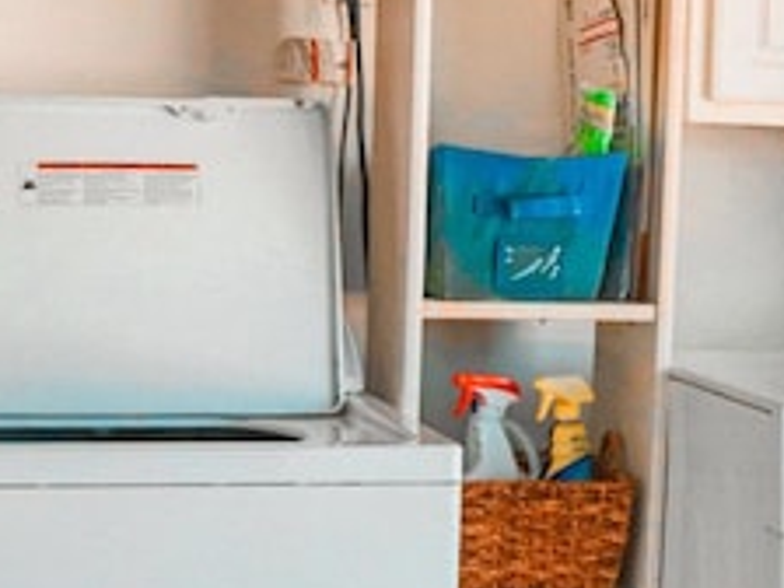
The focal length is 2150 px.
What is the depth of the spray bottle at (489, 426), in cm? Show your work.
Edge pixels: (486, 372), (503, 481)
Physical size ≈ 14.1 cm
Apparent size = sqrt((503 - 486)^2 + (481 - 372)^2) = 110 px
Distance = focal length * physical size / apparent size = 2150 * 14.1 / 110 = 275.6 cm
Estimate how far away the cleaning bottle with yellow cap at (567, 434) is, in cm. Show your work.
Edge pixels: (563, 375), (568, 478)
Physical size ≈ 13.5 cm
Apparent size = sqrt((568 - 563)^2 + (478 - 375)^2) = 103 px
Distance = focal length * physical size / apparent size = 2150 * 13.5 / 103 = 281.8 cm
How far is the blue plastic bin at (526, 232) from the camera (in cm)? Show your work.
Edge pixels: (428, 222), (618, 222)
Physical size ≈ 23.7 cm
Apparent size = 618 - 428 = 190 px
Distance = focal length * physical size / apparent size = 2150 * 23.7 / 190 = 268.2 cm
